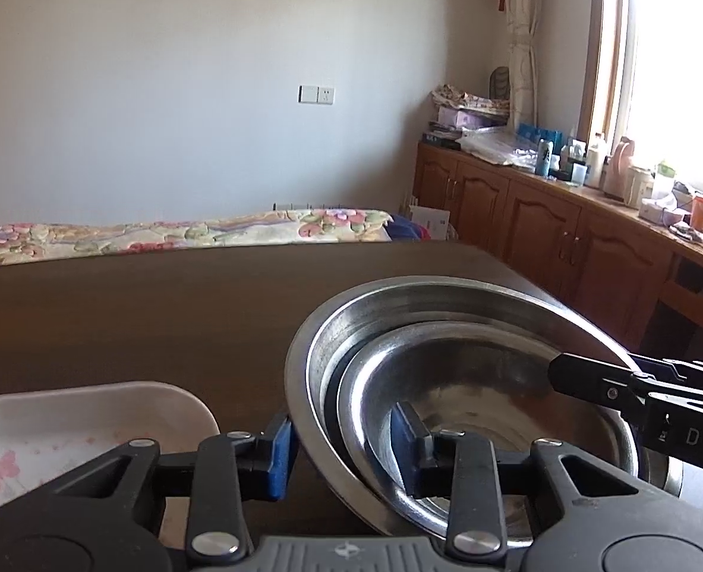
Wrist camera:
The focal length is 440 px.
How far back from point (424, 520) is point (49, 56) along the optical axis, in feet? Leave out the unit. -> 4.5
how far is point (223, 328) from point (424, 520) in real life
(in feet) Leave out the unit. -> 0.8
I want the one farther from the camera, point (223, 328) or point (160, 235). -> point (160, 235)
Depth check: which is nearer the camera, point (667, 131) or point (158, 266)? -> point (158, 266)
how far away is point (675, 111) from the camera in this shot
(in feet) Leave out the unit. -> 4.5
